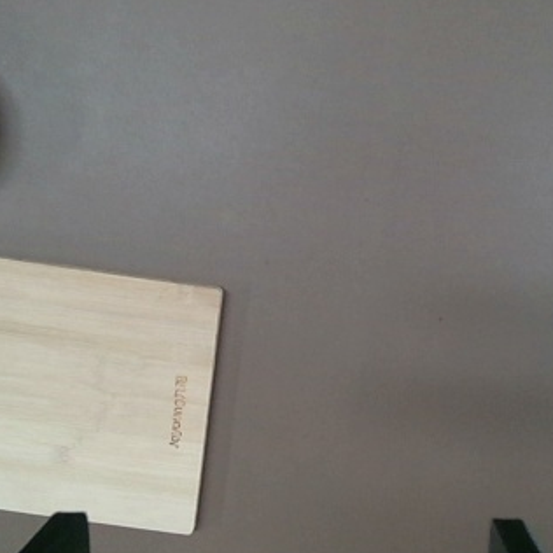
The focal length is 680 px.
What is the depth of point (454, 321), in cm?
63.0
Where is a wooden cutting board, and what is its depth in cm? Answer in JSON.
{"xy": [72, 375], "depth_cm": 61.9}
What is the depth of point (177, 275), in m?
0.618
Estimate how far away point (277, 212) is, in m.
0.612
